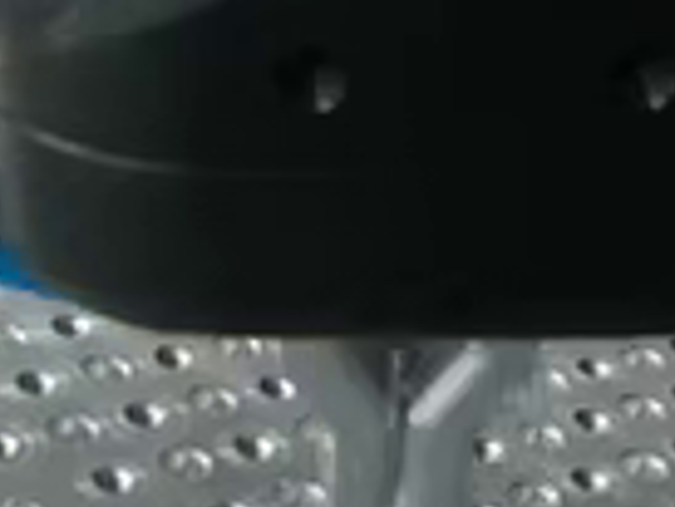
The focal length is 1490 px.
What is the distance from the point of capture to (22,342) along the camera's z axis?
269 mm

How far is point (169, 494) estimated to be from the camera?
239 millimetres

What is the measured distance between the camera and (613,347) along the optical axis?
0.32 metres

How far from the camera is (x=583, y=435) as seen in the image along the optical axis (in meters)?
0.28

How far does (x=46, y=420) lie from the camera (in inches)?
9.79

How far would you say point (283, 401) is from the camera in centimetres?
27.1

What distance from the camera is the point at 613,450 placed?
283 millimetres

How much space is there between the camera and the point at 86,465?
0.24 metres
